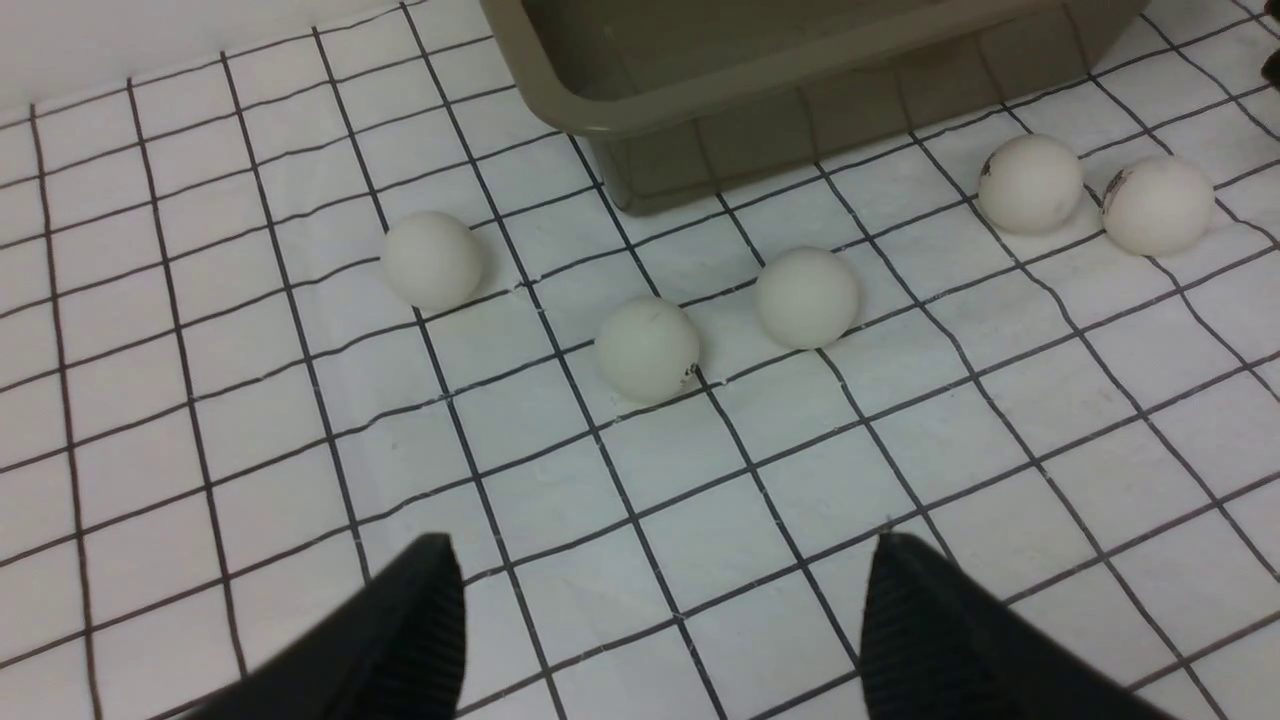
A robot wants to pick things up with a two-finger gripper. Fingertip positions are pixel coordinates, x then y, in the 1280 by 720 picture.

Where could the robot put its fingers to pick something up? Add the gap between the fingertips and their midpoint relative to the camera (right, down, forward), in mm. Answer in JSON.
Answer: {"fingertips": [[1085, 155], [1220, 282]], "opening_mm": 79, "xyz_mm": [213, -66, 383]}

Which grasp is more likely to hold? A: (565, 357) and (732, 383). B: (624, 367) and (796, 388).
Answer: A

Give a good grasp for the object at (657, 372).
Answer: [[591, 334], [711, 399]]

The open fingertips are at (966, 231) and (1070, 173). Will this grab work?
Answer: Yes

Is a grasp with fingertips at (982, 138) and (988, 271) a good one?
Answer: No

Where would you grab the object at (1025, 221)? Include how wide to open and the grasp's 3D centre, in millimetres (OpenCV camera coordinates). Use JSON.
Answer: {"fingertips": [[929, 200], [1111, 214]], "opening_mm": 74, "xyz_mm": [160, -70, 386]}

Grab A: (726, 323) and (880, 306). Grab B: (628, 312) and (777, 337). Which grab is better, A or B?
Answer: A

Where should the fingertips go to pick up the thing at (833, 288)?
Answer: [[727, 301], [879, 327]]

